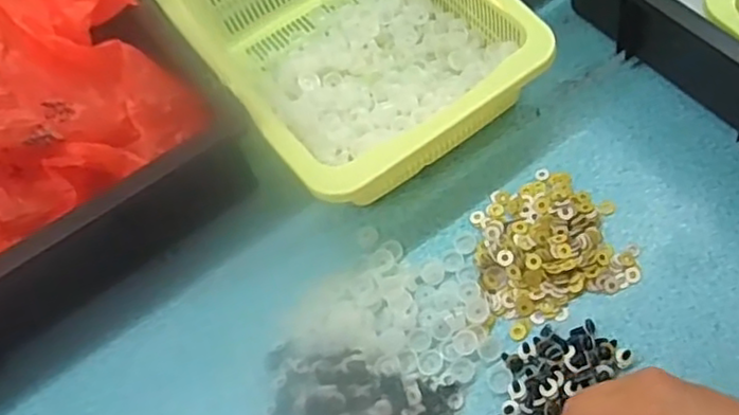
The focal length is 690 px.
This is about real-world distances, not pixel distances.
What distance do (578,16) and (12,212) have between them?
1.496ft

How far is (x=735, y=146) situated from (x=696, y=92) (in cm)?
5.4

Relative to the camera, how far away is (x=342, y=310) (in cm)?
49.0

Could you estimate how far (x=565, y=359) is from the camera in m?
0.432

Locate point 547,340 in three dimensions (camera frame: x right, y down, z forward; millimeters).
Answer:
(118, 88, 445)

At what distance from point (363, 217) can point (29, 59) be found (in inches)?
9.46

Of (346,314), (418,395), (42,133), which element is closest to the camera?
(418,395)

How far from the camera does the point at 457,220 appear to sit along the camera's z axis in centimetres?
51.6

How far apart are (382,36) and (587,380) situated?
336mm

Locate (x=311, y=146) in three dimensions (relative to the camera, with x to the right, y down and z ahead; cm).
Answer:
(-3.8, -4.6, 54.7)

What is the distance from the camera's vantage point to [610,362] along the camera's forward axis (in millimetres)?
427

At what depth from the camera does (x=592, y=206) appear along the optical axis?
0.490m

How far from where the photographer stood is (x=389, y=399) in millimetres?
444

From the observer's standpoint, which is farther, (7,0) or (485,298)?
(7,0)

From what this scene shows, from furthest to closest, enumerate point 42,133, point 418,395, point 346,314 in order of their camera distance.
point 42,133
point 346,314
point 418,395

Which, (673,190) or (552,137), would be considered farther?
(552,137)

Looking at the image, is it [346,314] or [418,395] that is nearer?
[418,395]

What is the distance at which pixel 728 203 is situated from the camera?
469mm

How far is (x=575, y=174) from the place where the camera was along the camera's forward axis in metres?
0.512

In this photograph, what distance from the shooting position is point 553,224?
1.584ft

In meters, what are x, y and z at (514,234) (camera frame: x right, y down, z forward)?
(0.105, 0.019, 0.490)

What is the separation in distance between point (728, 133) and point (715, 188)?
5.3 cm

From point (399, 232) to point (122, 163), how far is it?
19.2 centimetres
